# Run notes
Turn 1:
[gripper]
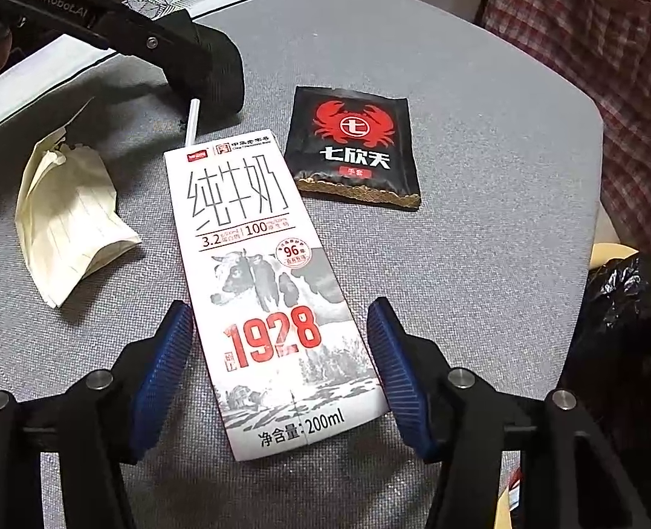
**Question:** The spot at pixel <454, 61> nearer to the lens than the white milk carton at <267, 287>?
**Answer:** No.

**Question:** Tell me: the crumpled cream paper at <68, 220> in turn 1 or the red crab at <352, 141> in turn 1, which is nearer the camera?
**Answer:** The crumpled cream paper.

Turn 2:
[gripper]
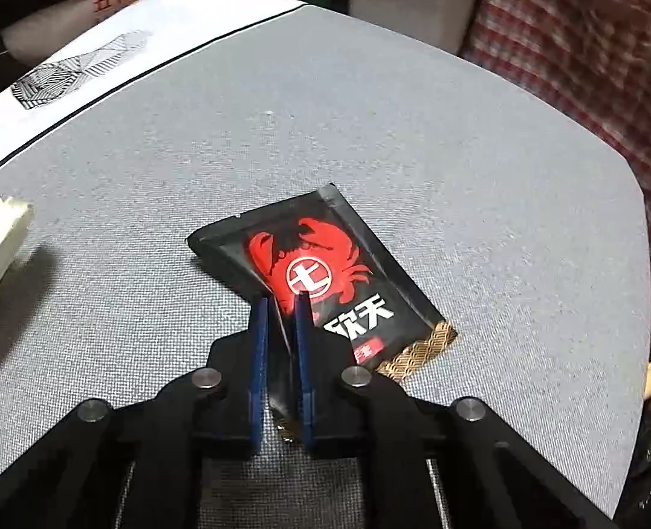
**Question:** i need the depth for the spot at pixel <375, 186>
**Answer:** 17.4 cm.

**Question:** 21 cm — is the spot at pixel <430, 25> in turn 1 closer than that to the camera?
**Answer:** No.

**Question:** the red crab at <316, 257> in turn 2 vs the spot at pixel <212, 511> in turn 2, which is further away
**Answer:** The red crab at <316, 257> in turn 2.

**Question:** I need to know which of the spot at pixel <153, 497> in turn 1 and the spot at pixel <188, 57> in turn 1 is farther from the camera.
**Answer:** The spot at pixel <188, 57> in turn 1.

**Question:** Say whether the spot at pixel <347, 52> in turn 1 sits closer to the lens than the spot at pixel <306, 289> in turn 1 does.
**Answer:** No.

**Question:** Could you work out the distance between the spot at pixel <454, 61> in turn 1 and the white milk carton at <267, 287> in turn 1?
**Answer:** 26.7 cm.

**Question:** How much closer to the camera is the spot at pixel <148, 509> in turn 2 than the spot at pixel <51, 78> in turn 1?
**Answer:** 16.3 cm.

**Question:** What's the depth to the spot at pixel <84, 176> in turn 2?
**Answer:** 15.8 cm.

